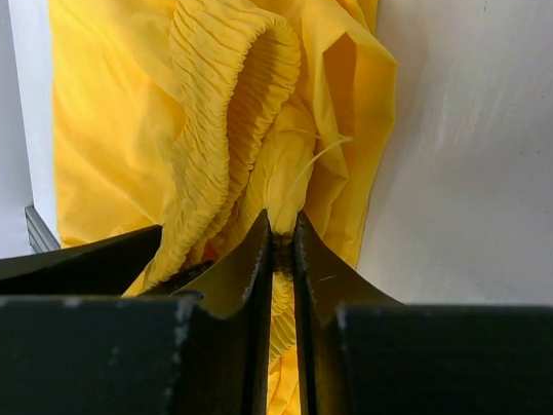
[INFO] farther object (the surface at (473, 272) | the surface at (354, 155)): The surface at (354, 155)
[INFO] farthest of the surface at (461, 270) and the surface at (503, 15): The surface at (461, 270)
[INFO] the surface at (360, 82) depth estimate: 15.2 centimetres
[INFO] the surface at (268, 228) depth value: 13.7 centimetres
